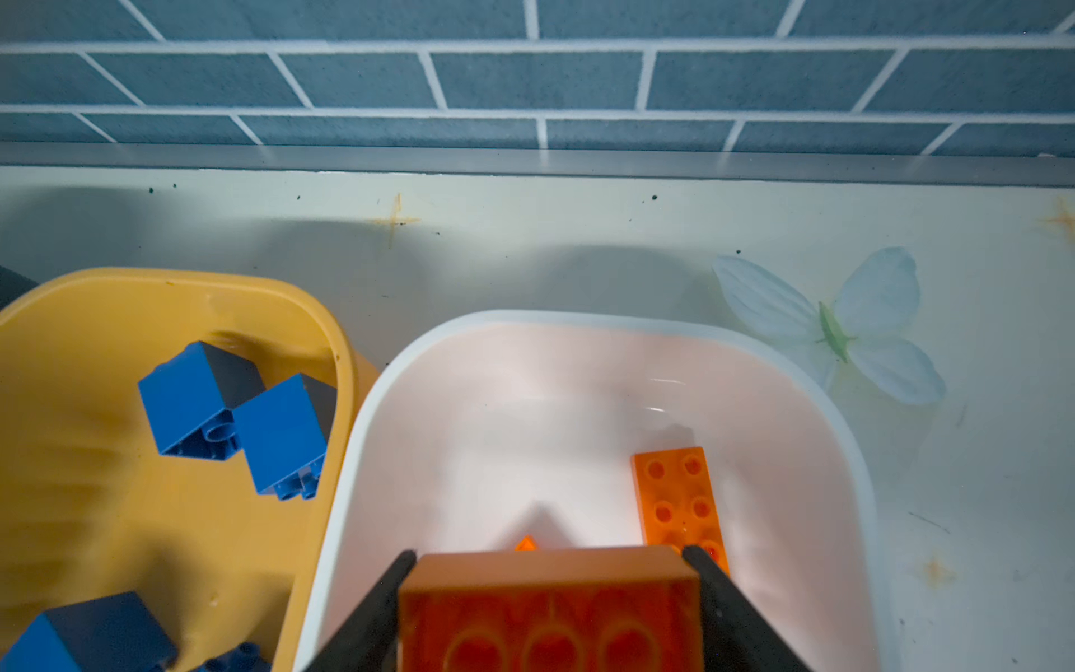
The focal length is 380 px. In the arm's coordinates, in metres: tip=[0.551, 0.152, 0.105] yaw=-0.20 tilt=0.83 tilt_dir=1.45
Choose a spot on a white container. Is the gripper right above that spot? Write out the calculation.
White container: at (505, 421)
Spot straight below the gripper: (542, 566)
Error right in the picture ≈ -0.023 m
Error up in the picture ≈ 0.048 m
Picture right, in the arm's axes = (cos(yaw), sin(yaw)) = (cos(-0.20), sin(-0.20)) = (0.980, -0.199)
Picture up, in the arm's axes = (-sin(yaw), cos(yaw)) = (0.199, 0.980)
Move = error right × picture right + error up × picture up = -0.023 × (0.980, -0.199) + 0.048 × (0.199, 0.980) = (-0.013, 0.052) m
Goal = tip + move = (0.551, 0.152) + (-0.013, 0.052) = (0.538, 0.204) m
Length of the move = √((-0.013)² + 0.052²) = 0.054 m
Lined up (within 0.02 m)? 0.054 ≥ 0.02, so no
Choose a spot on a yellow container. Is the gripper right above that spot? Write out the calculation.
Yellow container: at (117, 519)
Spot straight below the gripper: (542, 566)
Error right in the picture ≈ -0.216 m
Error up in the picture ≈ 0.009 m
Picture right, in the arm's axes = (cos(yaw), sin(yaw)) = (cos(-0.20), sin(-0.20)) = (0.980, -0.199)
Picture up, in the arm's axes = (-sin(yaw), cos(yaw)) = (0.199, 0.980)
Move = error right × picture right + error up × picture up = -0.216 × (0.980, -0.199) + 0.009 × (0.199, 0.980) = (-0.210, 0.052) m
Goal = tip + move = (0.551, 0.152) + (-0.210, 0.052) = (0.341, 0.204) m
Length of the move = √((-0.210)² + 0.052²) = 0.216 m
Lined up (within 0.02 m)? 0.216 ≥ 0.02, so no
